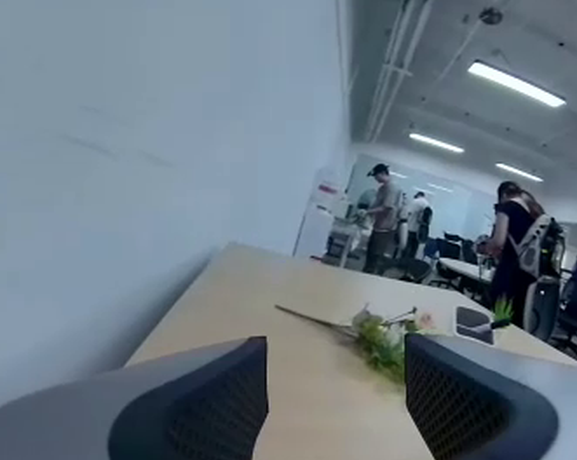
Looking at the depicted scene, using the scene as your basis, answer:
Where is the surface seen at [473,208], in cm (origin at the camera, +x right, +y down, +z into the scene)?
(319.6, -34.8, 388.0)

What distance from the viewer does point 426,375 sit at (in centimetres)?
7.5

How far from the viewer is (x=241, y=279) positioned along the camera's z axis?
644 millimetres

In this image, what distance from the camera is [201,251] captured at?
839 mm

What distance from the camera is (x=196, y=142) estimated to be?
641 mm

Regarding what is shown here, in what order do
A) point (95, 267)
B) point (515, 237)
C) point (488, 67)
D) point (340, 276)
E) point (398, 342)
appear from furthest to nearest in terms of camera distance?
point (488, 67) → point (515, 237) → point (340, 276) → point (95, 267) → point (398, 342)

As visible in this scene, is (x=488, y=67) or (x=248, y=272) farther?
(x=488, y=67)

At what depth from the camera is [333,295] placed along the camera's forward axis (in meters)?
0.687

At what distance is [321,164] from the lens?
2.822 metres

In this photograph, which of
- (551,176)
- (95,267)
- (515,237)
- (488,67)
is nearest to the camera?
(95,267)

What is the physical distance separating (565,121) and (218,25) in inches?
211.04

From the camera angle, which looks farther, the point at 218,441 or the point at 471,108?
the point at 471,108

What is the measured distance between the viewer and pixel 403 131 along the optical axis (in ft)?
14.316

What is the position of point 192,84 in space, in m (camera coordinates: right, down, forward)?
(-0.226, -0.323, 0.543)

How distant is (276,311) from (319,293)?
0.184 m

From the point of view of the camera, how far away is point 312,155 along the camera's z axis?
7.230ft

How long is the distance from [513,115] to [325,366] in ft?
17.469

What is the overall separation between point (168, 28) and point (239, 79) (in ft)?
1.076

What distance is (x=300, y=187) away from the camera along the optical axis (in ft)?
6.958

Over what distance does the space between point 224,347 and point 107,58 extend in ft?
1.521

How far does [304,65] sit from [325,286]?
1.090 metres

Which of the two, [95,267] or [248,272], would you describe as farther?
[248,272]

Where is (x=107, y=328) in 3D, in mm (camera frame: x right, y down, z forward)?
(-381, 206, 499)
